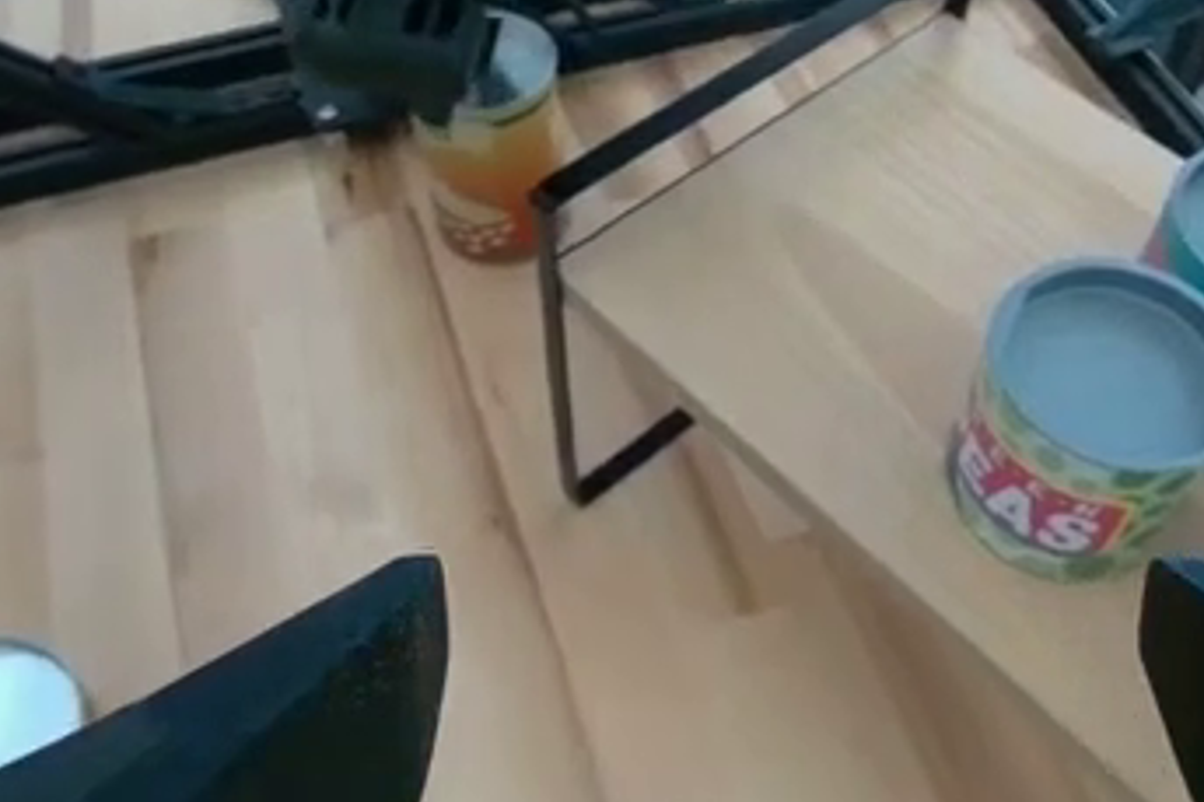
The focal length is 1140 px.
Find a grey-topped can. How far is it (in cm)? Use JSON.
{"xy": [1114, 390], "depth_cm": 27.4}
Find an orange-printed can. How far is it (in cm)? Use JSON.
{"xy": [491, 152], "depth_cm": 49.4}
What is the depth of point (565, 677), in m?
0.438
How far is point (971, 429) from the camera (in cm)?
29.1
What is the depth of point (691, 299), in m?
0.354
